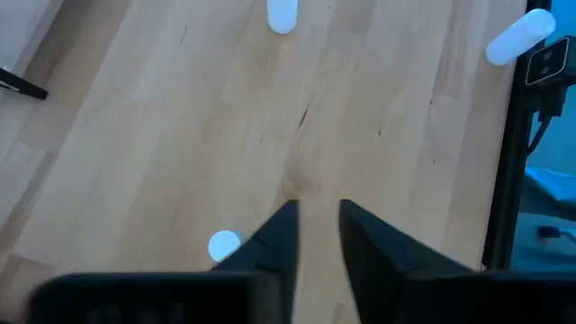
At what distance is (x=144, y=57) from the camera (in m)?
0.336

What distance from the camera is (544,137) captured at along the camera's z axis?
12.89 inches

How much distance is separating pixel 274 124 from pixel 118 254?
21.2 centimetres

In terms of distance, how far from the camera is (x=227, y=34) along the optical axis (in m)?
0.346

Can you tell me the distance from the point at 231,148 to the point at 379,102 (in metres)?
0.178

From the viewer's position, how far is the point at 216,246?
0.257 meters

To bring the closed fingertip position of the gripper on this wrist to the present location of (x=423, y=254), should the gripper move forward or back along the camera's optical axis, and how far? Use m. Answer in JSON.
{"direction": "back", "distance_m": 0.045}

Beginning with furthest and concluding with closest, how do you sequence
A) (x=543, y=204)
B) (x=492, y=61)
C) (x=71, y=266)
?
(x=492, y=61) → (x=543, y=204) → (x=71, y=266)

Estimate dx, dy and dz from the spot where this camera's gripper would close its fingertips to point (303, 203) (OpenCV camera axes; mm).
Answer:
(4, 23, 206)

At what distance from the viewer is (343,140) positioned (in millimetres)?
330

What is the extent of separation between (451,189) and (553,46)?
0.193 m

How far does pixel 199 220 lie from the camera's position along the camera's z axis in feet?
1.006

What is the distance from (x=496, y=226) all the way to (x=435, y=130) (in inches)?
4.98

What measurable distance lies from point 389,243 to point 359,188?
0.842 feet

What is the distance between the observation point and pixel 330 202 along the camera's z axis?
317mm

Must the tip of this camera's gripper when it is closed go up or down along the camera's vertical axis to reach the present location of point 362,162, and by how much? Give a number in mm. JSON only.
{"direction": "up", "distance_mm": 22}

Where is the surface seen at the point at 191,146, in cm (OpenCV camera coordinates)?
(-10.9, -2.0, 32.0)

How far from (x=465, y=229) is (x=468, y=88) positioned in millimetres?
168

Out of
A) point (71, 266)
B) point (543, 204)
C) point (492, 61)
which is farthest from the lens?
point (492, 61)

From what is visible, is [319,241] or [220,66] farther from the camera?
[220,66]

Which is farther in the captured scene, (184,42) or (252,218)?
(184,42)

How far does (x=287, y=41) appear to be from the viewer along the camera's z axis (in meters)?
0.348

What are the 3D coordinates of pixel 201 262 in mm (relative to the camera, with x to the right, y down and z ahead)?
(-92, 101, 299)

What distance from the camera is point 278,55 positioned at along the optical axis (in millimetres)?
344

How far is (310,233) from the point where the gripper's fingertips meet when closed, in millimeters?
208

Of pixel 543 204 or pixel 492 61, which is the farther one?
pixel 492 61

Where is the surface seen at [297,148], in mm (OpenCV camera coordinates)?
(8, -19, 326)
